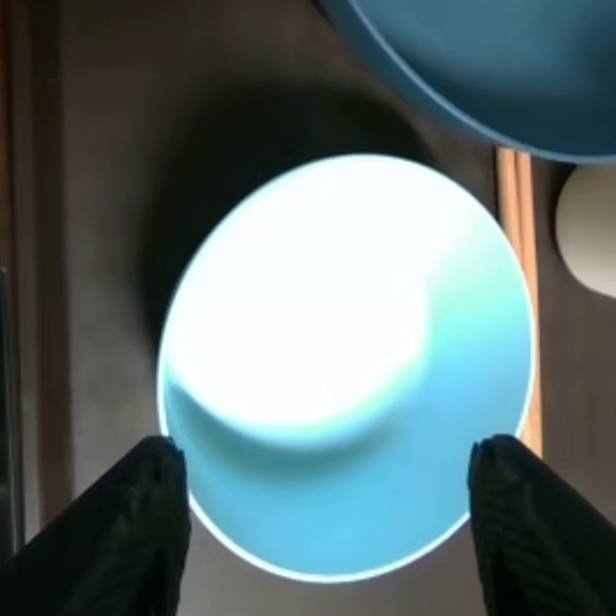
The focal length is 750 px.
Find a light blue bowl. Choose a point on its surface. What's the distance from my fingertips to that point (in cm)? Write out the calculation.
Where the fingertips would meet: at (317, 474), depth: about 9.5 cm
Light blue bowl: at (347, 344), depth: about 25.7 cm
Forward = object depth - fingertip depth = 25.7 - 9.5 = 16.2 cm
Right of the fingertips: about 0.9 cm
Down from the fingertips: about 1.3 cm
Straight-line distance = sqrt(forward^2 + right^2 + down^2) = sqrt(16.2^2 + 0.9^2 + 1.3^2) = 16.3 cm
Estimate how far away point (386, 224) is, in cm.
24.5
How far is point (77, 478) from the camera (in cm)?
22.2
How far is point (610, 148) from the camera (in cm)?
24.3
